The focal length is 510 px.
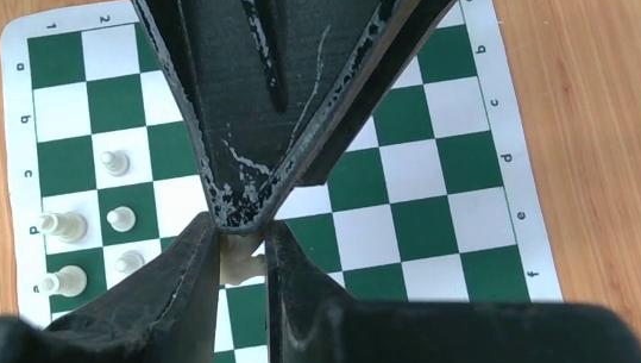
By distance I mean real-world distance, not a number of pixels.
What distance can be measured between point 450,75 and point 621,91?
113 mm

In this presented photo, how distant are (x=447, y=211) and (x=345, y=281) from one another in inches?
3.10

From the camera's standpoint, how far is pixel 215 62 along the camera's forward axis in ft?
0.345

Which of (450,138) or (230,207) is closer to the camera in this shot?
(230,207)

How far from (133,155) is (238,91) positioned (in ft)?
0.789

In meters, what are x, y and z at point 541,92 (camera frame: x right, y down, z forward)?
(0.144, -0.059, 0.352)

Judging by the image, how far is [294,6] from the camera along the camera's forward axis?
9.7cm

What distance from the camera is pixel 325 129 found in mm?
104

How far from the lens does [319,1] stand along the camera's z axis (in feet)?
0.313

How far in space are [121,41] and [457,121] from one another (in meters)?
0.231

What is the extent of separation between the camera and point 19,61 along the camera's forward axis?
1.063ft

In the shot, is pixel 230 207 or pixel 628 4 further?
pixel 628 4

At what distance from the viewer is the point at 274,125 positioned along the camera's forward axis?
106 millimetres

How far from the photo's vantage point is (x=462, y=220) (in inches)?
13.18

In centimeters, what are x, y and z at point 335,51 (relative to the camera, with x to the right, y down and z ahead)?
(0.3, -2.5, 9.7)

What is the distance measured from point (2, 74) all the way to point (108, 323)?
1.064ft

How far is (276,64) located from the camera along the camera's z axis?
0.101 meters

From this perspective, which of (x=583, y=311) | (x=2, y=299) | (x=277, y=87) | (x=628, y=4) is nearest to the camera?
(x=583, y=311)

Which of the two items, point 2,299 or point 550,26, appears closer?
point 2,299

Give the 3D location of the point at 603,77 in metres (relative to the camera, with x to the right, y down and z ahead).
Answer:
(0.186, -0.069, 0.357)

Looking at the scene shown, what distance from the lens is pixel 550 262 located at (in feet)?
1.103

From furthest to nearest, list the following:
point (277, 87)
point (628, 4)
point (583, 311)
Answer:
point (628, 4)
point (277, 87)
point (583, 311)

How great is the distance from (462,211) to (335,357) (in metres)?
0.315
